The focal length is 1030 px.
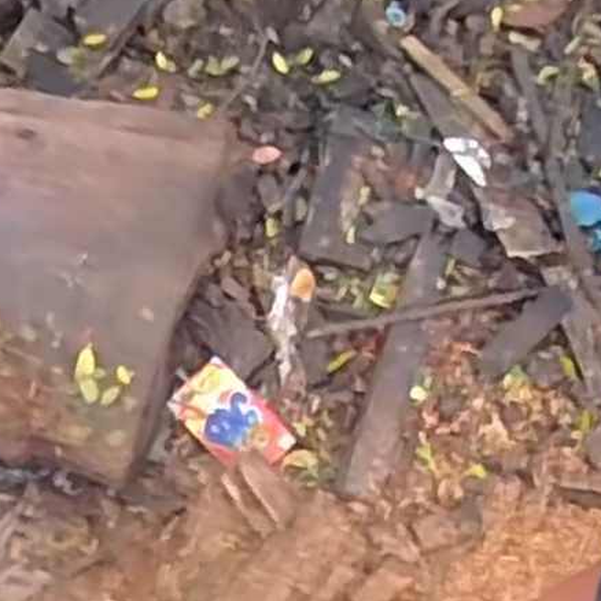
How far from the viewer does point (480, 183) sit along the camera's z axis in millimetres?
1438

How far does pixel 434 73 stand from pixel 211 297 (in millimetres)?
467

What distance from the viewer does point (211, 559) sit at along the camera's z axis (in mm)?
1351

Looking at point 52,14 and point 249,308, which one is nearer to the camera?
point 249,308

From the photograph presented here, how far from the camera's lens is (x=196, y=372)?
54.28 inches

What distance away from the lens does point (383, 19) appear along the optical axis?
5.012ft

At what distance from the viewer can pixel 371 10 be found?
4.997ft

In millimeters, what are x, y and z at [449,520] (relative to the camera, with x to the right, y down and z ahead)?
(194, 288, 1316)

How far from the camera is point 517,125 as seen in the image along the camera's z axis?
1472mm

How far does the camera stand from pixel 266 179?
1.47 meters

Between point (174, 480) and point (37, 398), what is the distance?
20.7 cm

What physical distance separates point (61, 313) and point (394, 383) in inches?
17.47

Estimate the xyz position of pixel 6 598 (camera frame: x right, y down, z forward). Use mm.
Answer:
(-379, 387, 1345)

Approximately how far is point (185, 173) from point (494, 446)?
0.54m

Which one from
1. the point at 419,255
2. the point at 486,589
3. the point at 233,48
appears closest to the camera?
the point at 486,589

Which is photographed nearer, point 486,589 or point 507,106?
point 486,589

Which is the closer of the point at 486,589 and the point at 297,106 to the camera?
the point at 486,589

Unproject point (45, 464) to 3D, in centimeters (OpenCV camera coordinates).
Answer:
(-32.5, 21.1, 134.0)

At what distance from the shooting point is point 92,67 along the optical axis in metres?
1.57

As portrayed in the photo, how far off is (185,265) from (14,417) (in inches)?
11.31

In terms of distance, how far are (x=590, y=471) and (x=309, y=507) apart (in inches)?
14.99

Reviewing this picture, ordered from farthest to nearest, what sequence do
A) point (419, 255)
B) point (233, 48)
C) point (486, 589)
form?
point (233, 48), point (419, 255), point (486, 589)

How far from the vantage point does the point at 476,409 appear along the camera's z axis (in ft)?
4.52
